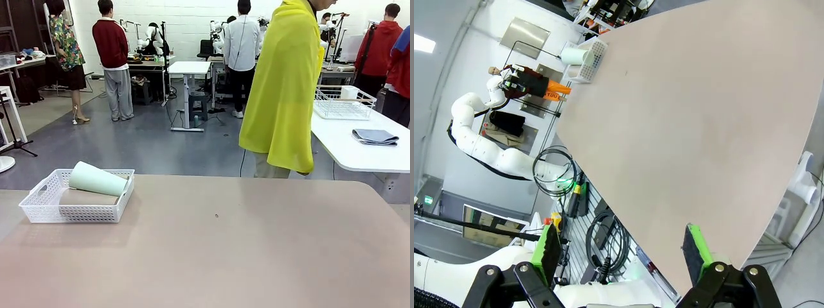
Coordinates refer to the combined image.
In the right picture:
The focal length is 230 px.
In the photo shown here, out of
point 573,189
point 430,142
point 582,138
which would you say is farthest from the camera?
point 430,142

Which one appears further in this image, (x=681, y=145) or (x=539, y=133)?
(x=539, y=133)

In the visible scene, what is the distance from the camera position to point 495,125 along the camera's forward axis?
3770mm

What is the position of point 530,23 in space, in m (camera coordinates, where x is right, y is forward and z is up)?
(-1.653, 3.548, 2.556)

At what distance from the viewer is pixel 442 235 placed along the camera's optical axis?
2.74 meters

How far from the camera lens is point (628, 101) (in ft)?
2.13

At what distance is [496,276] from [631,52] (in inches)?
30.98

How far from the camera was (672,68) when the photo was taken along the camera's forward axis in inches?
20.64

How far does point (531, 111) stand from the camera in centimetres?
419.1

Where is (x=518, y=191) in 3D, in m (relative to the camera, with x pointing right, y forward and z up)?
(-2.117, 4.481, -0.619)

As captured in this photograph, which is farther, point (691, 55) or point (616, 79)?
point (616, 79)

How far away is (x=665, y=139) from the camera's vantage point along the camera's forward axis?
47.4 cm

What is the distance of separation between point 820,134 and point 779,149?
2.827 ft

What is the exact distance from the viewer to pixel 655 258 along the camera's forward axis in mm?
401

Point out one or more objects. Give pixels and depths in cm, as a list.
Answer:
- mint cup [571,54]: 95.9 cm
- basket [594,57]: 95.2 cm

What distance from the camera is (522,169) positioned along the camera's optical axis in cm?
103.4

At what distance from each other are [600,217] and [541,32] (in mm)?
4128

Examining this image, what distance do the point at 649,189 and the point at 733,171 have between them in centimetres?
19.0
